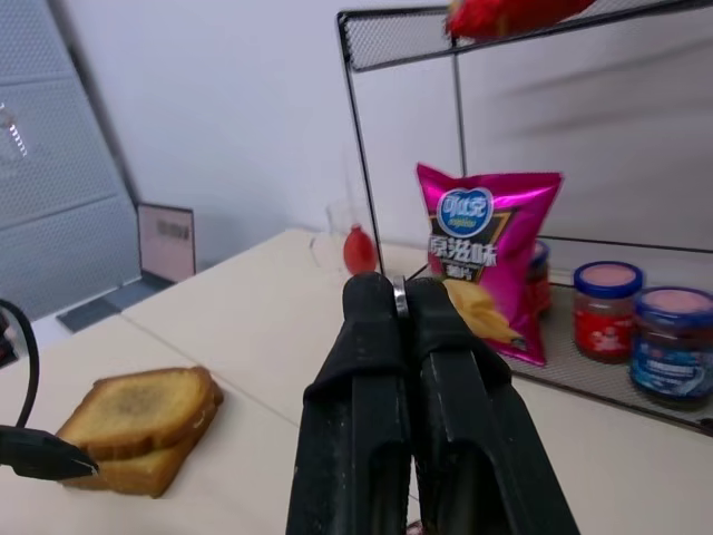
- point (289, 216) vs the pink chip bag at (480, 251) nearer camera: the pink chip bag at (480, 251)
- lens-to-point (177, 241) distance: 111 cm
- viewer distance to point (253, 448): 40 cm
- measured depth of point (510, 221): 38 cm
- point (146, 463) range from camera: 37 cm
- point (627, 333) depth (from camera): 39 cm
